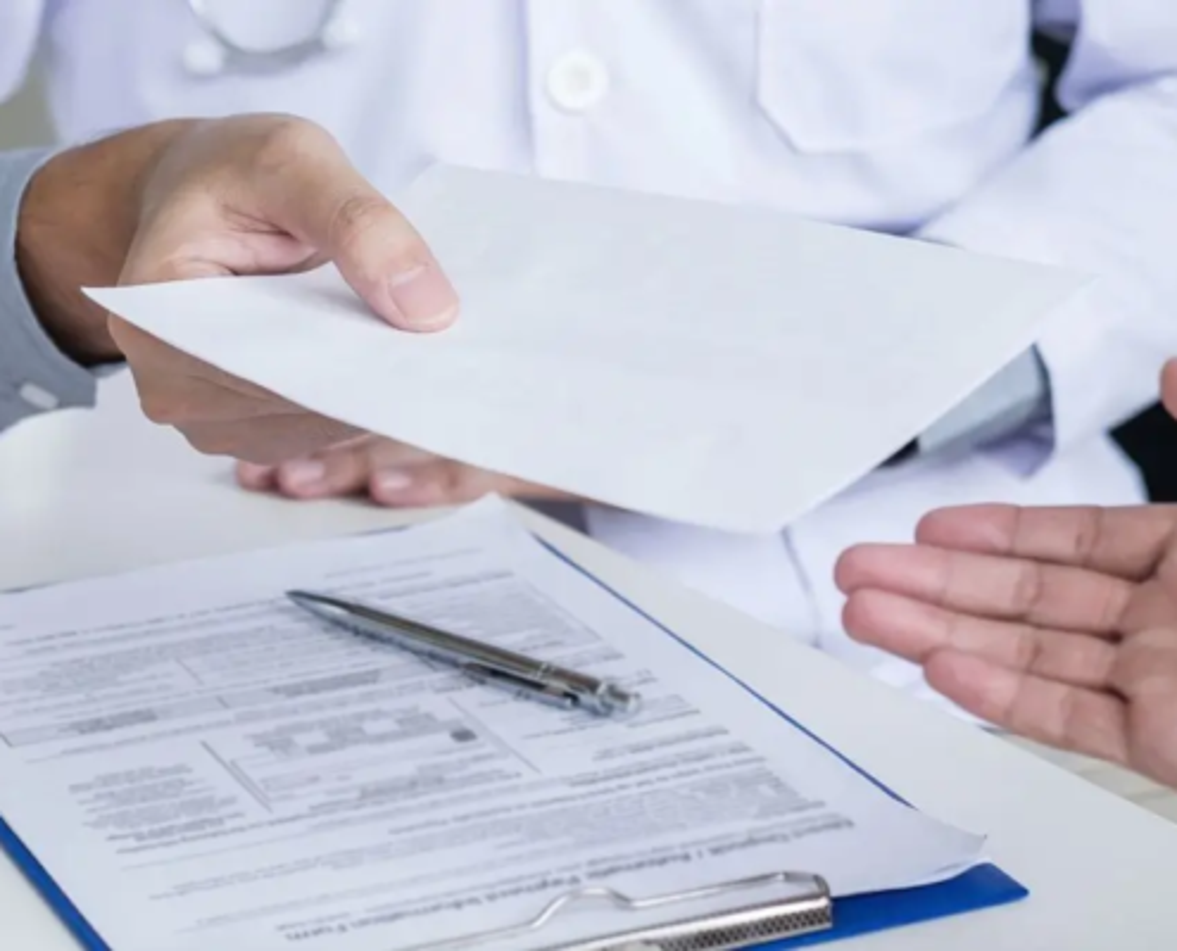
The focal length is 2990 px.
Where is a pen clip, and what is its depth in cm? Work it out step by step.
Position in the image: (524, 685)
Endpoints: (462, 666), (581, 704)
Apparent span = √((581 - 462)² + (704 - 666)²) = 125 px
Physical span ≈ 4.3 cm
Distance from the camera = focal length · physical span / apparent span = 2990 · 4.3 / 125 = 102.9 cm
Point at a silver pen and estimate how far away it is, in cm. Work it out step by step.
Position in the image: (476, 655)
Endpoints: (286, 593), (638, 707)
Apparent span = √((638 - 286)² + (707 - 593)²) = 370 px
Physical span ≈ 13.0 cm
Distance from the camera = focal length · physical span / apparent span = 2990 · 13.0 / 370 = 105.1 cm
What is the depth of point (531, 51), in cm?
137.7
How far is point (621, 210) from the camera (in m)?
1.065
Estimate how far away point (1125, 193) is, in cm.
144.0
